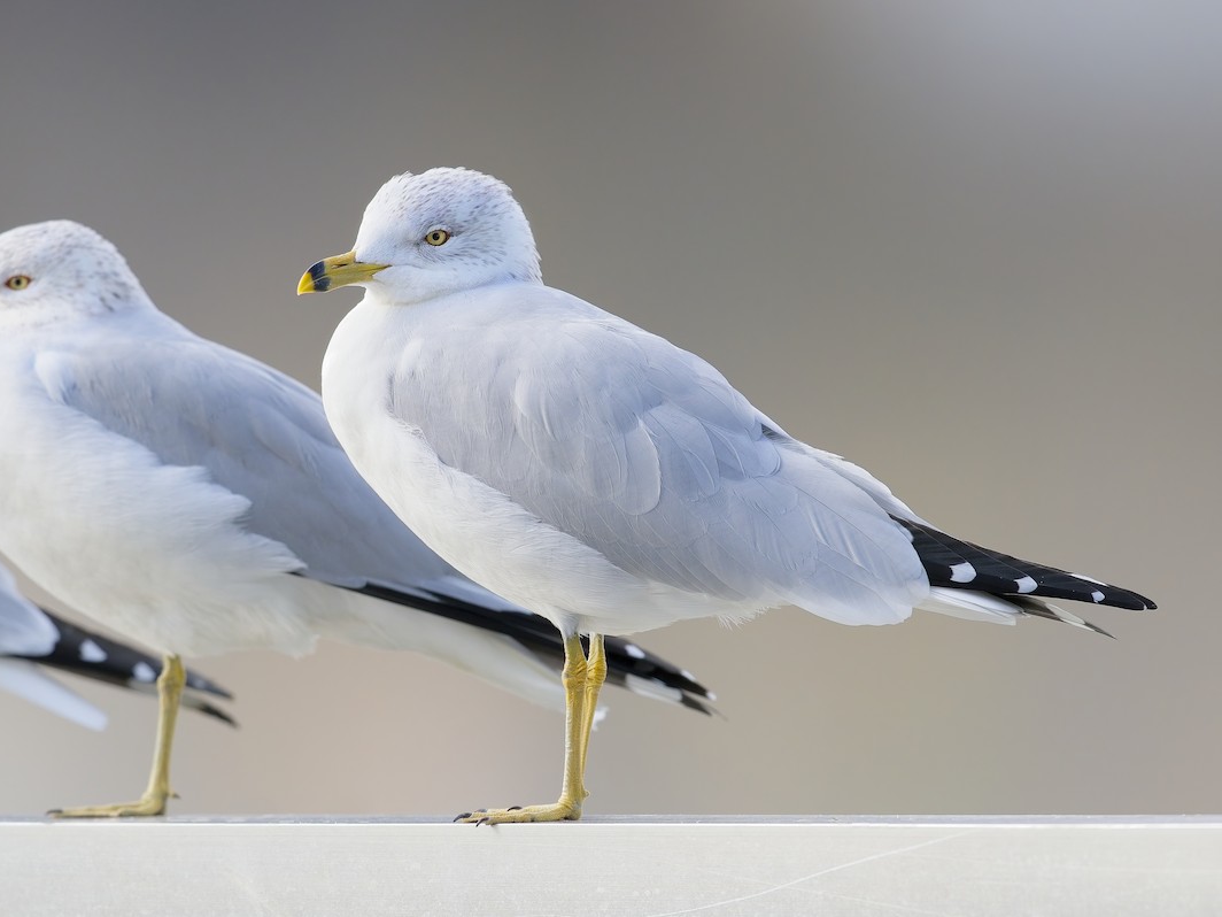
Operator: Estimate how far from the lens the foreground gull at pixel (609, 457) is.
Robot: 127.5 centimeters.
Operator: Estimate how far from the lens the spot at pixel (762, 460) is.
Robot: 129.8 centimeters.
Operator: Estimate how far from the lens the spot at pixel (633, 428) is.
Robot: 128.3 centimeters.
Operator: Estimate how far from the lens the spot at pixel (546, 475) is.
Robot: 127.5 centimeters.
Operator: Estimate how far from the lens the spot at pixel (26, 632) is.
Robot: 167.0 centimeters.
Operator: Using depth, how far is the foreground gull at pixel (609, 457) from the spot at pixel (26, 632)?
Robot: 54.6 centimeters.
